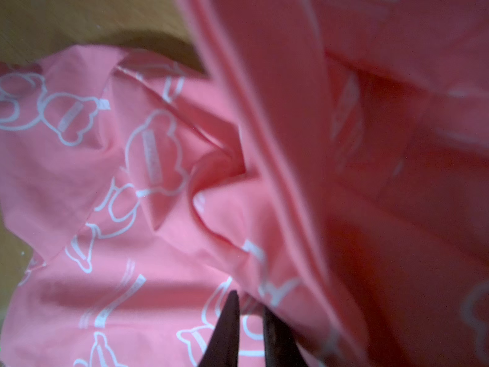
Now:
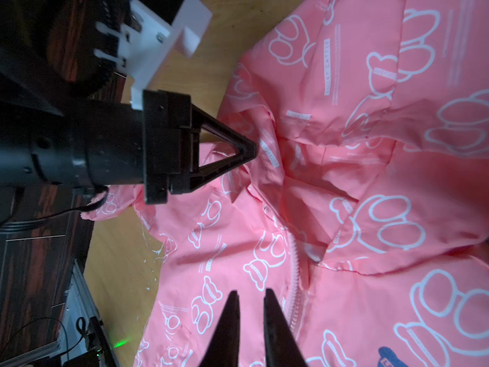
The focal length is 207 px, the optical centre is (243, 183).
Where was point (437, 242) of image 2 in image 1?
out of view
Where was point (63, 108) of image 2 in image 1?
moved
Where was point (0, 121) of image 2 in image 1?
out of view
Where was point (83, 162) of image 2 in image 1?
moved
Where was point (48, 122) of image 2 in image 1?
out of view
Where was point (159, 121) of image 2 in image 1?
moved
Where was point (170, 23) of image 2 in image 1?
moved
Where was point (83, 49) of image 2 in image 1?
out of view
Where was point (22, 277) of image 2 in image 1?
out of view
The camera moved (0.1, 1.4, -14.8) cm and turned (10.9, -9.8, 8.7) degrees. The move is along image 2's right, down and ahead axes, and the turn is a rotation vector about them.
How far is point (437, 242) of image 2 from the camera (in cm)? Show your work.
In image 1: out of view, so can't triangulate
Estimated depth ≈ 12.9 cm
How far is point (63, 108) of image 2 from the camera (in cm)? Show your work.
In image 1: it moved, so can't triangulate
Estimated depth ≈ 11.7 cm
